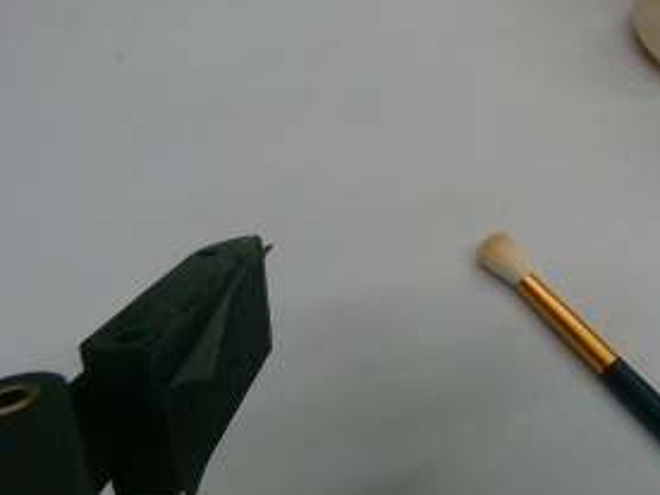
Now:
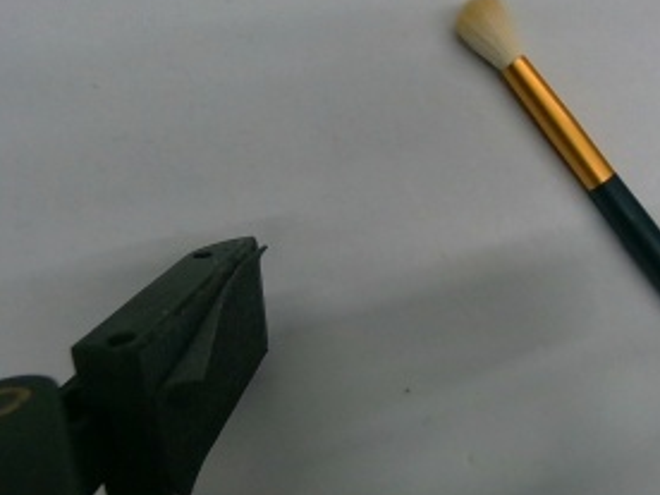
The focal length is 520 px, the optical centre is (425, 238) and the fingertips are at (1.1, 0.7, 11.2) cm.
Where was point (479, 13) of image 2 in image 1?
[493, 245]
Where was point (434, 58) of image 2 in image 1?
[461, 280]
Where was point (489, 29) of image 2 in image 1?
[501, 256]
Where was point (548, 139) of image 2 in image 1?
[561, 336]
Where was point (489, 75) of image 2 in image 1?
[507, 290]
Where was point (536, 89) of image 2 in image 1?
[545, 297]
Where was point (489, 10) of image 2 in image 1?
[499, 243]
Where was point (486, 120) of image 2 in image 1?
[507, 324]
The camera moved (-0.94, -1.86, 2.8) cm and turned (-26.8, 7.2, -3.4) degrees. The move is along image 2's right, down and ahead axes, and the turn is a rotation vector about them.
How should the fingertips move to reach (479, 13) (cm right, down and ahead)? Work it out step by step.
In image 1: (493, 245)
Lens distortion: small
With the camera's turn undone = (493, 245) rotated by (26.8, -7.2, 3.4) degrees = (437, -12)
Shift in x = 437 - 479 = -42 px
Pixels from centre = 437 - 425 = 12 px
Depth = (focal length * move right - pixels from centre * move ahead) / shift = (520 * (-0.94) - 12 * 2.8) / (-42) = (-488.8 - 33.6) / (-42) = -522.4 / (-42) = 12.4 cm
Right of the camera = (x - centre x) * depth / focal length = (479 - 425) * 12.4 / 520 = 1.3 cm
Down from the camera = (y - centre y) * depth / focal length = (13 - 238) * 12.4 / 520 = -5.4 cm
From the fingertips = (right, down, depth) - fingertips = (1.3, -5.4, 12.4) - (1.1, 0.7, 11.2) = (0.2, -6.1, 1.2) cm
Is that point where the fingertips would close? no
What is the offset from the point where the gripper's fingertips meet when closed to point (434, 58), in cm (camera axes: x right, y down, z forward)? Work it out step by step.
In image 1: (461, 280)
Lens distortion: small
With the camera's turn undone = (461, 280) rotated by (26.8, -7.2, 3.4) degrees = (400, 26)
Shift in x = 400 - 434 = -34 px
Pixels from centre = 400 - 425 = -25 px
Depth = (focal length * move right - pixels from centre * move ahead) / shift = (520 * (-0.94) - (-25) * 2.8) / (-34) = (-488.8 - (-70)) / (-34) = -418.8 / (-34) = 12.3 cm
Right of the camera = (x - centre x) * depth / focal length = (434 - 425) * 12.3 / 520 = 0.2 cm
Down from the camera = (y - centre y) * depth / focal length = (58 - 238) * 12.3 / 520 = -4.3 cm
From the fingertips = (right, down, depth) - fingertips = (0.2, -4.3, 12.3) - (1.1, 0.7, 11.2) = (-0.9, -5.0, 1.1) cm
Is that point where the fingertips would close? no
